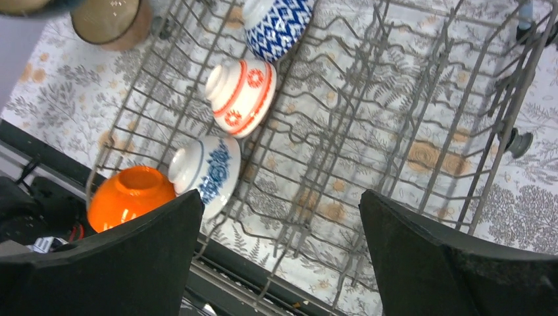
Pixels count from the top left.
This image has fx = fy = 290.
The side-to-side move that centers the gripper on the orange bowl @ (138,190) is 0.17 m left.
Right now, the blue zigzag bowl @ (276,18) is 0.28 m from the gripper tips.
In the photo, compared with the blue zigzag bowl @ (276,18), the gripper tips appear lower.
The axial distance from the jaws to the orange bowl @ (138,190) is 0.11 m.
